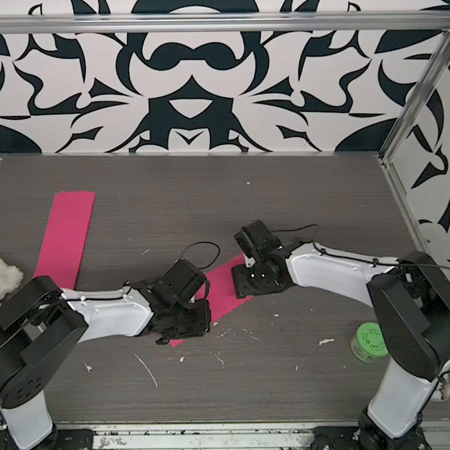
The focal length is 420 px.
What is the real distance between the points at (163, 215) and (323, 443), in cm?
60.1
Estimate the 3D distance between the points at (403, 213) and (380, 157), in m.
0.194
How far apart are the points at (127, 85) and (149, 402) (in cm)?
75.2
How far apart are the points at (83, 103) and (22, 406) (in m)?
0.816
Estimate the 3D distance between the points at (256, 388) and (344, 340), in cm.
21.7
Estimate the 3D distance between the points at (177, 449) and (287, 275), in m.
0.388
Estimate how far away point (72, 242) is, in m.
1.029
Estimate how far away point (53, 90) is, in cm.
110.5
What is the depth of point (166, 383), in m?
0.834
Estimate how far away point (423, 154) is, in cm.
110.7
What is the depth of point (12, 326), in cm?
48.6
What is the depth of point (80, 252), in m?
1.012
